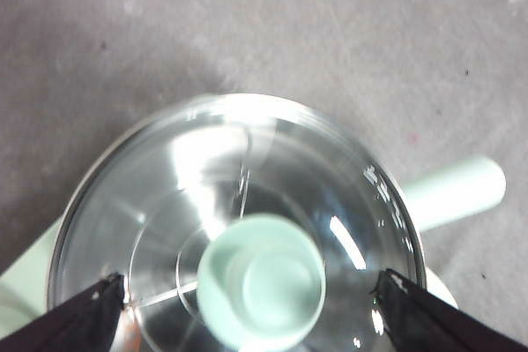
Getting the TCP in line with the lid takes 2 millimeters to the left and 7 millimeters up.
